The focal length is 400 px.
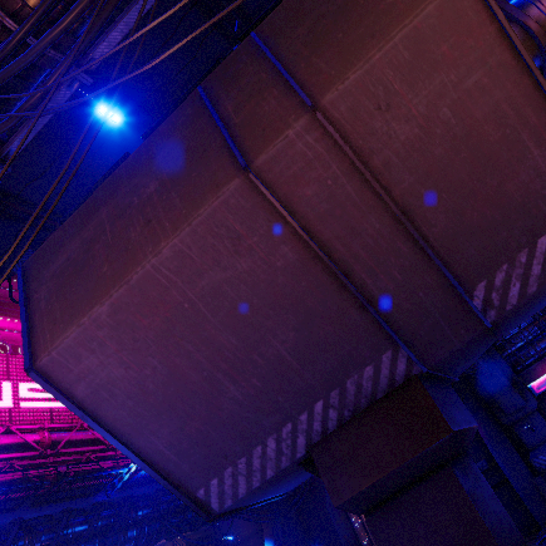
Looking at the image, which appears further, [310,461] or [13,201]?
[13,201]

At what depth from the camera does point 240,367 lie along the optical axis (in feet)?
25.7

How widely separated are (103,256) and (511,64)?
306 inches

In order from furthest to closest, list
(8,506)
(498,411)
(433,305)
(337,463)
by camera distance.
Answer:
(498,411) → (8,506) → (337,463) → (433,305)

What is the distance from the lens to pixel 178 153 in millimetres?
7787

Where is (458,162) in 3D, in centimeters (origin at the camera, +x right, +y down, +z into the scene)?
(299, -177, 605)

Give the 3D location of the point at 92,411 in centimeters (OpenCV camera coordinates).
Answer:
(-349, 272, 859)

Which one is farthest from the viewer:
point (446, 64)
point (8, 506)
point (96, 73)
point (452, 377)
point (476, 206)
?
point (8, 506)

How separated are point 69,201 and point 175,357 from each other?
33.4 ft

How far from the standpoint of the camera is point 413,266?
6712 millimetres

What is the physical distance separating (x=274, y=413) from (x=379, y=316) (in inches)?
115

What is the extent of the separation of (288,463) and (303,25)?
8.40 m

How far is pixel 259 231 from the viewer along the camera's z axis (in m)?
6.89

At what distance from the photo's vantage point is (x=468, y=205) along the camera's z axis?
624cm

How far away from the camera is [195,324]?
7.65 m

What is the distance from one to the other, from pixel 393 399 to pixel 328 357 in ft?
4.96

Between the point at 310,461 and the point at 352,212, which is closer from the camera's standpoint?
the point at 352,212

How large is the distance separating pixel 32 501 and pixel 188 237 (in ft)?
56.1

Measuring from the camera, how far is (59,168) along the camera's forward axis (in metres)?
14.4

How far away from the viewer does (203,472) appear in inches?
346

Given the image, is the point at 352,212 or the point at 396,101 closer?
the point at 396,101

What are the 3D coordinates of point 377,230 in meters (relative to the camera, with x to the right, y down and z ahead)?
(1.79, -0.73, 6.59)

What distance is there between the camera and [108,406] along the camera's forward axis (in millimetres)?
8507
